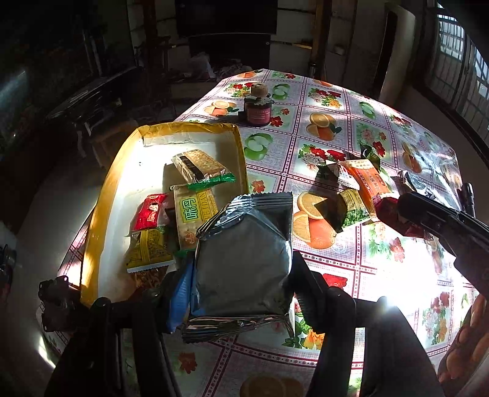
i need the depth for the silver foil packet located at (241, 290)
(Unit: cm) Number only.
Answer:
9.5
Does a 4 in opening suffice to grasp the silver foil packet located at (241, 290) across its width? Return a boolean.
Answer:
True
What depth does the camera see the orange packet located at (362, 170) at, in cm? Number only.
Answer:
26.7
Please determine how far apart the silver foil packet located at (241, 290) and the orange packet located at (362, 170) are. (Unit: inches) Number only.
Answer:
11.2
